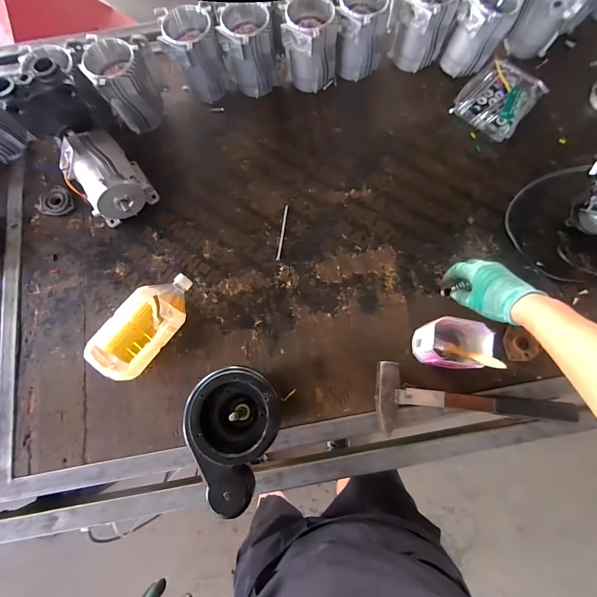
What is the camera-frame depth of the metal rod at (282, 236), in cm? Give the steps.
Edges: (287, 204), (277, 261)
Real size across the line of sight ≈ 12.0 cm
Size in the image = √((287 - 277)² + (261 - 204)²) = 58 px
Focal length ≈ 300 px
Distance from the camera = focal length × real size / size in the image = 300 × 12.0 / 58 = 62.1 cm
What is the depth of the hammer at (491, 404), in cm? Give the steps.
Edges: (377, 417), (575, 404)
Real size across the line of sight ≈ 34.8 cm
Size in the image = √((575 - 377)² + (417 - 404)²) = 198 px
Distance from the camera = focal length × real size / size in the image = 300 × 34.8 / 198 = 52.7 cm
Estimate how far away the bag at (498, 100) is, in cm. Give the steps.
Edges: (524, 71), (475, 129)
Real size across the line of sight ≈ 17.3 cm
Size in the image = √((524 - 475)² + (129 - 71)²) = 76 px
Distance from the camera = focal length × real size / size in the image = 300 × 17.3 / 76 = 68.3 cm
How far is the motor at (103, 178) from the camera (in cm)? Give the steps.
Edges: (67, 133), (137, 214)
Real size across the line of sight ≈ 21.4 cm
Size in the image = √((137 - 67)² + (214 - 133)²) = 107 px
Distance from the camera = focal length × real size / size in the image = 300 × 21.4 / 107 = 60.0 cm
